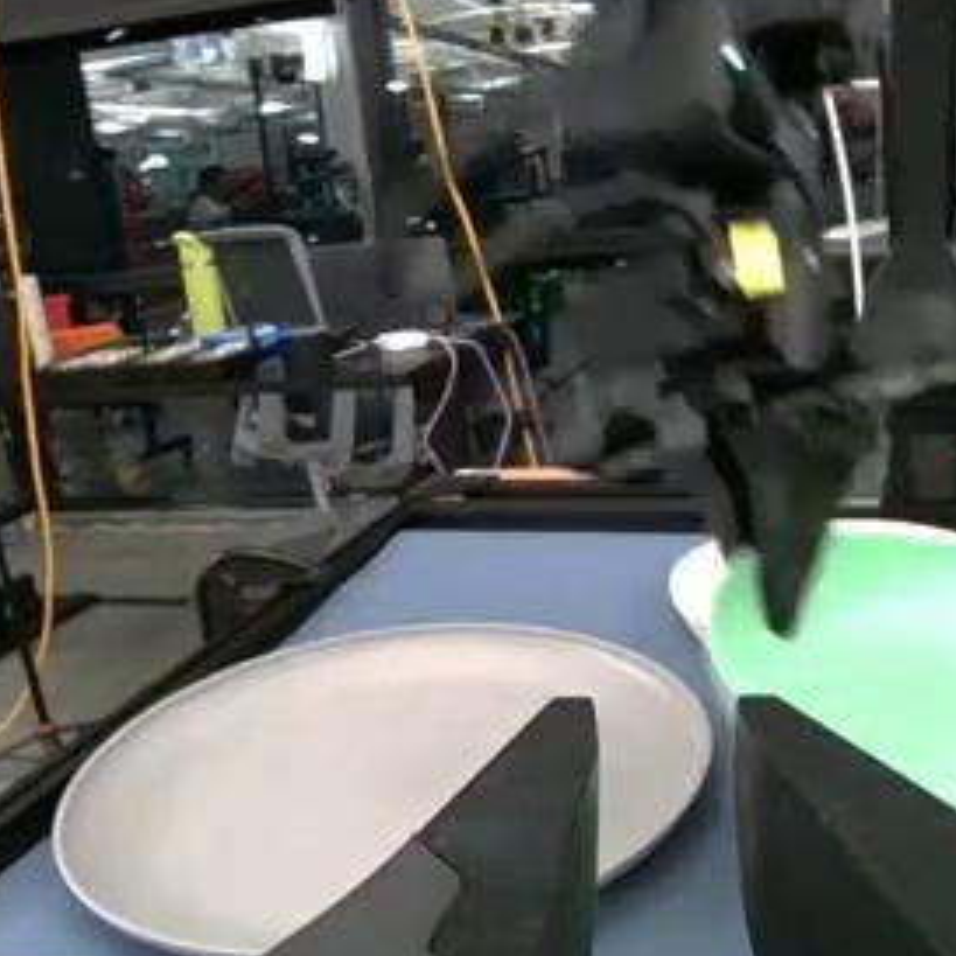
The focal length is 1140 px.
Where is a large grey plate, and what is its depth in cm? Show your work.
Location: (257, 793)
Opposite edges: (58, 850), (701, 709)
Size in the image = √((701 − 58)² + (850 − 709)²) = 658 px
Physical size ≈ 26.0 cm
Depth = focal length × physical size ÷ size in the image = 1140 × 26.0 ÷ 658 = 45.0 cm
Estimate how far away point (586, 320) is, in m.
0.41
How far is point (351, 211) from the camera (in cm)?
347.1
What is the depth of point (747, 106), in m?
0.38
